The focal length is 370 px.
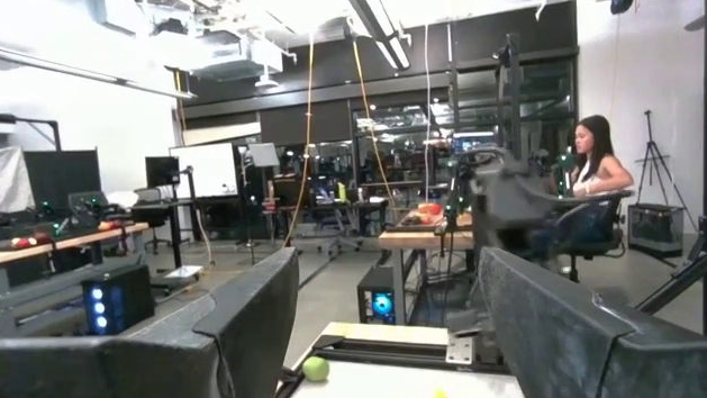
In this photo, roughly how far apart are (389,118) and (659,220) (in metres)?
3.176

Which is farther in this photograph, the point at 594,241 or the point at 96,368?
the point at 594,241

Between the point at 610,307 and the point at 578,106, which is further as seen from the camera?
the point at 578,106

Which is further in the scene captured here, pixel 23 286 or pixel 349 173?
pixel 349 173

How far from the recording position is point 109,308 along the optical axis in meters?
2.877

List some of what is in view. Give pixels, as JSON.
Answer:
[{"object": "person", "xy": [594, 165]}]

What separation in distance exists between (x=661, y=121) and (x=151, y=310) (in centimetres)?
570.4

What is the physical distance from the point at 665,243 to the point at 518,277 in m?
4.669

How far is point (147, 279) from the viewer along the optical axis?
323.5cm

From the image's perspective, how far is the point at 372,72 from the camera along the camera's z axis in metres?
4.891

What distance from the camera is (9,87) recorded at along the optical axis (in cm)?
346.6

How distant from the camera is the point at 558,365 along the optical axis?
0.234 ft

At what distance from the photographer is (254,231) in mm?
4885

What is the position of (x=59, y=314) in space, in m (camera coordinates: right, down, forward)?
(-2.336, 0.914, 2.856)

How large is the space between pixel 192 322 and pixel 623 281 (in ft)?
13.102

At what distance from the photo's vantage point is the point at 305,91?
5084 millimetres

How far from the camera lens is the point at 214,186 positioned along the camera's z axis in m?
4.596

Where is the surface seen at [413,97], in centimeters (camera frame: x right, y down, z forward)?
(78.7, -134.4, 481.7)
